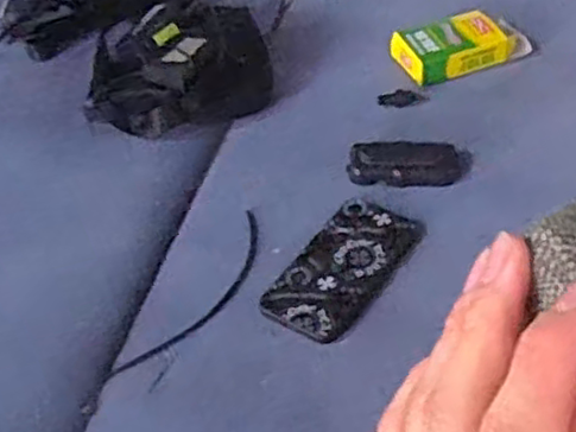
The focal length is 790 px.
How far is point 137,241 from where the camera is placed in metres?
0.776

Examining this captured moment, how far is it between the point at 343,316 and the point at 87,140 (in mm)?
362

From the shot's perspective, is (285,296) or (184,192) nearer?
(285,296)

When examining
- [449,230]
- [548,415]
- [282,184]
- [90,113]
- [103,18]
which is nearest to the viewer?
[548,415]

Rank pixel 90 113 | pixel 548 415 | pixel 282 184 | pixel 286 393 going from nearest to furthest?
pixel 548 415 → pixel 286 393 → pixel 282 184 → pixel 90 113

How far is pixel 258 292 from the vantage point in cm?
72.1

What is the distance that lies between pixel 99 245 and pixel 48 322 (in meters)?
0.097

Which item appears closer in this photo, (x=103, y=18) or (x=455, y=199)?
(x=455, y=199)

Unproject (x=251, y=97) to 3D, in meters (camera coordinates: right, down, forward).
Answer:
(-0.040, -0.130, 0.894)

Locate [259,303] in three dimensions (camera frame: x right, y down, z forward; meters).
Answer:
(-0.025, 0.078, 0.708)

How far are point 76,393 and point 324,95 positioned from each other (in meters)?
0.430

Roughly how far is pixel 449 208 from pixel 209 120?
0.906ft

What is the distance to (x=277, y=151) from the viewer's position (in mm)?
839

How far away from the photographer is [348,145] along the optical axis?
2.756ft

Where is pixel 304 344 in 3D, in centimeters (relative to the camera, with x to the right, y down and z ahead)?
(1.4, 11.0, 67.2)

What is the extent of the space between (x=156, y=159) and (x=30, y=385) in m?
0.273

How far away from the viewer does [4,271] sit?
76.5 centimetres

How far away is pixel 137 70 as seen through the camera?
0.895 m

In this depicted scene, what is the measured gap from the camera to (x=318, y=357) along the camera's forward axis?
2.179 feet

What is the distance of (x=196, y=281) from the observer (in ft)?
2.414

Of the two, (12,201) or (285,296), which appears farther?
(12,201)

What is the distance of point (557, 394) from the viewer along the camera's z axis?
0.621ft

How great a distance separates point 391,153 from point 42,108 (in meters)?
0.397
